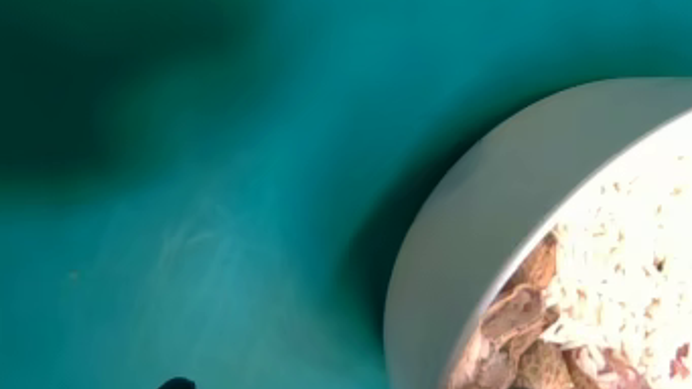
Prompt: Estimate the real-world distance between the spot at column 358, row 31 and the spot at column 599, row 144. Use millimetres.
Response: 50 millimetres

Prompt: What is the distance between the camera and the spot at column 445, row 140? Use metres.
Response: 0.138 metres.

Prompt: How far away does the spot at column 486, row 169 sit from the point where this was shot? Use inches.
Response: 4.8 inches.

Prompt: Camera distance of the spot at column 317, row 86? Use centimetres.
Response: 12.6 centimetres from the camera.

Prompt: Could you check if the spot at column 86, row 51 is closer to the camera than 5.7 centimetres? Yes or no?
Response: No

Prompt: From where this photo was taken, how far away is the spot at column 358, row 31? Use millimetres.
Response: Its depth is about 124 millimetres.

